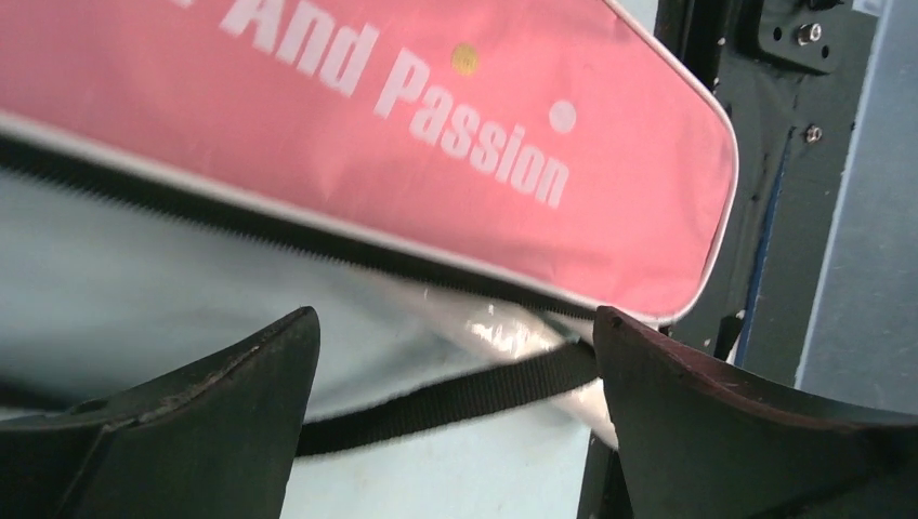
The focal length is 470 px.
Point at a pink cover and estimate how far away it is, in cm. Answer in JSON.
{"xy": [486, 132], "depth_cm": 14.1}
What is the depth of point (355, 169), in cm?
12.6
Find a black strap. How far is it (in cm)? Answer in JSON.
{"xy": [473, 395], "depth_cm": 17.5}
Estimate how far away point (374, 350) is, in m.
0.181
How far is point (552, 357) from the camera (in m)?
0.182
